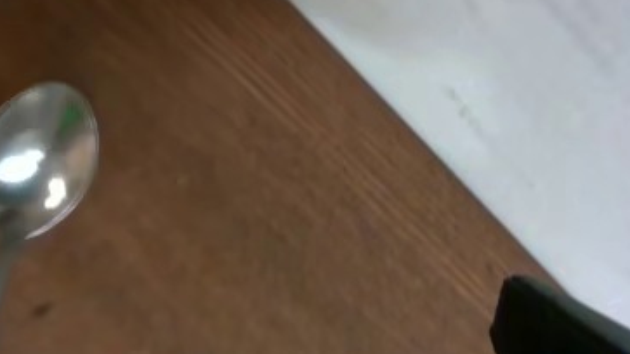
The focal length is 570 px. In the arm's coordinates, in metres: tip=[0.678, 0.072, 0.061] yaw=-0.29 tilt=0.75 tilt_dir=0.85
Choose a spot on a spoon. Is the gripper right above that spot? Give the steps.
Spoon: pixel (33, 158)
Where the gripper would land: (146, 278)
Error right in the image ≈ -0.031 m
Error up in the image ≈ 0.030 m
Image right, in the arm's axes = (cos(yaw), sin(yaw)) = (cos(-0.29), sin(-0.29)) = (0.958, -0.286)
Image up, in the arm's axes = (-sin(yaw), cos(yaw)) = (0.286, 0.958)
Move = error right × image right + error up × image up = -0.031 × (0.958, -0.286) + 0.030 × (0.286, 0.958) = (-0.021, 0.038) m
New position = tip + move = (0.678, 0.072) + (-0.021, 0.038) = (0.657, 0.110) m
Distance to move = √((-0.021)² + 0.038²) = 0.043 m
Lined up (within 0.02 m)? 0.043 ≥ 0.02, so no
